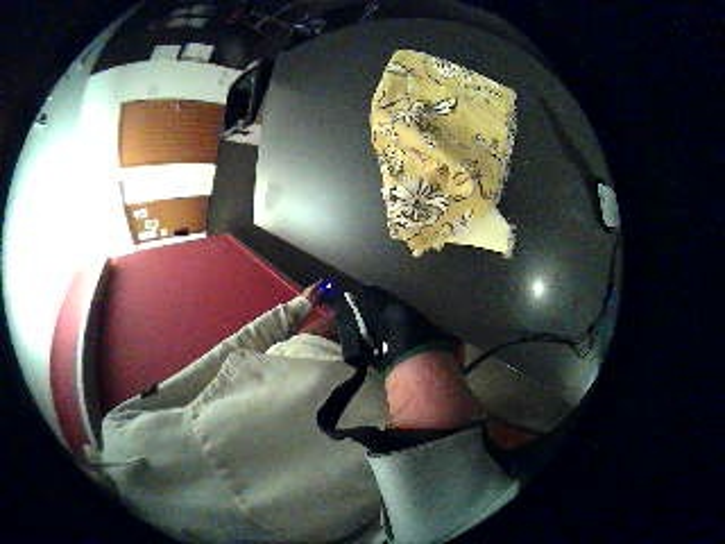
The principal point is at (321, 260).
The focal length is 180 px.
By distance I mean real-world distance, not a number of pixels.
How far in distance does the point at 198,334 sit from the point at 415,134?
5.184 ft

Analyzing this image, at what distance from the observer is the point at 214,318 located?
1.281m

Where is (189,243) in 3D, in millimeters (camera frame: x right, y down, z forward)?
(-2063, -260, 2316)

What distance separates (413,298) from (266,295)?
5.279 feet

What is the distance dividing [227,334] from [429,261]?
140.6 cm

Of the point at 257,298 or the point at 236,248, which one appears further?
the point at 236,248

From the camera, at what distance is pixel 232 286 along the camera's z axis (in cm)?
170.7

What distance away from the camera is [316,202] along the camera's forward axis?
414 mm

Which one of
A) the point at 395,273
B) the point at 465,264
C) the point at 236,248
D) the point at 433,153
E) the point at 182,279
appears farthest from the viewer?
the point at 236,248

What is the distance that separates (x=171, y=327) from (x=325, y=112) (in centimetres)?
165.5

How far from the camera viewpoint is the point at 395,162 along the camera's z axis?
245 mm

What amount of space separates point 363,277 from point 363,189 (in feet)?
0.601

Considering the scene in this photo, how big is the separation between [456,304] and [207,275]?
85.25 inches

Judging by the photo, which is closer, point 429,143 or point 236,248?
point 429,143

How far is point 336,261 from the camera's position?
0.411 metres

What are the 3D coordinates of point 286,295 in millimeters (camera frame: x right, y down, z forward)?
(-363, 368, 1779)

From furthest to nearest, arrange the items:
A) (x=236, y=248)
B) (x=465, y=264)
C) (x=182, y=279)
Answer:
1. (x=236, y=248)
2. (x=182, y=279)
3. (x=465, y=264)

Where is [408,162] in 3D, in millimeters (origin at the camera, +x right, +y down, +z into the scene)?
(132, -150, 228)

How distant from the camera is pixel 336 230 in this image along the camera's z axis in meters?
0.392

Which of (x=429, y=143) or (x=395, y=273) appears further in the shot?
(x=395, y=273)

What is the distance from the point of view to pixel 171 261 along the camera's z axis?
1.805 metres

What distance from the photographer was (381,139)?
23.6cm

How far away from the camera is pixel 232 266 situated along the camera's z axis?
2.057m
